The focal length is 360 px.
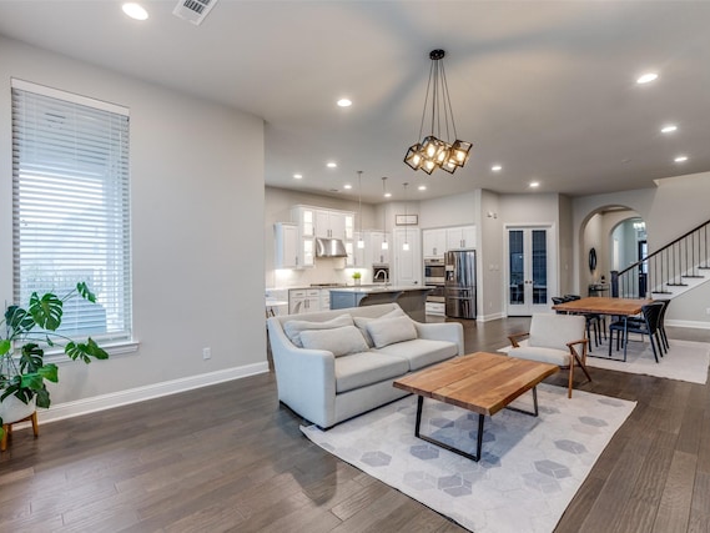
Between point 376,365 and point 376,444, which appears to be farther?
point 376,365

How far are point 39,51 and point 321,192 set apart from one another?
601 centimetres

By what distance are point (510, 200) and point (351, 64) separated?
7201 mm

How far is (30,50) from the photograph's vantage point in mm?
3142

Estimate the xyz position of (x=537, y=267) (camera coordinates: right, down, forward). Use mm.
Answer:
(4712, 30, 9181)

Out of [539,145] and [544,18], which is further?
[539,145]

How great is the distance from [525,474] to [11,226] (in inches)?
170

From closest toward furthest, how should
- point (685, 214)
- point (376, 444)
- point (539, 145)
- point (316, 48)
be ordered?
1. point (376, 444)
2. point (316, 48)
3. point (539, 145)
4. point (685, 214)

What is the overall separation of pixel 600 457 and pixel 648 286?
25.6 ft

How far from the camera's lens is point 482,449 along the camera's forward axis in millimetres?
2524

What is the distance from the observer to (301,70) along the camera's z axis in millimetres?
3472

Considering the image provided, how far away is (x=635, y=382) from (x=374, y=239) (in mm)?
6715

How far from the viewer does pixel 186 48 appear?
3139 mm

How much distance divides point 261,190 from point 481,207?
5.82 m

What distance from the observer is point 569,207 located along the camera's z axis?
9526 millimetres

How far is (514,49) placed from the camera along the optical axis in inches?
122

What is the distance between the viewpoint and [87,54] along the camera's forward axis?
3.25 metres

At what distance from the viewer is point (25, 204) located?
3.12 metres

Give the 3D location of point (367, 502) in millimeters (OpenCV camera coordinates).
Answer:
(72, 1322, 2013)

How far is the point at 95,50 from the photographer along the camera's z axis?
3.19 metres

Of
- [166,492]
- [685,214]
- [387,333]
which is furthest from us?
[685,214]

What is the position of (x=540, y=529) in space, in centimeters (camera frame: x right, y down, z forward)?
(92, 130, 176)
